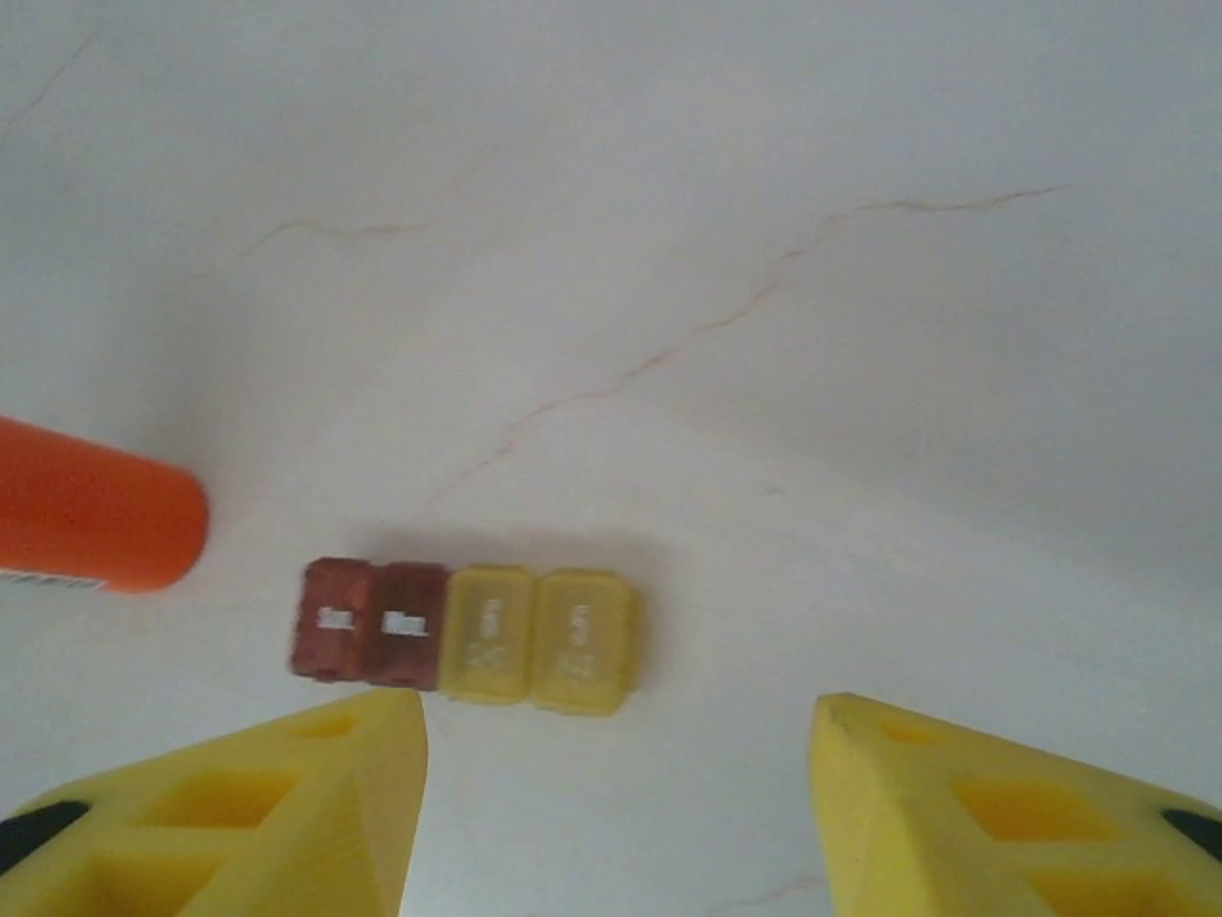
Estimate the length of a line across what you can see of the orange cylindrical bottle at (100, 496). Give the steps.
Real span ≈ 4.8 cm
Edges: (88, 583), (107, 448)
Span in the image = √((107 - 88)² + (583 - 448)²) = 136 px
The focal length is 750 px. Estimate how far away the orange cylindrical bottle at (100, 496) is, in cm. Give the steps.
Distance from the camera = focal length · real span / span in the image = 750 · 4.8 / 136 = 26.5 cm
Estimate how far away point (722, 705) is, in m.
0.22
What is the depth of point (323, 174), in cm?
33.1
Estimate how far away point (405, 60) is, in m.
0.33
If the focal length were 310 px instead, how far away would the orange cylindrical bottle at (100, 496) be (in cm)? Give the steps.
Distance from the camera = focal length · real span / span in the image = 310 · 4.8 / 136 = 10.9 cm
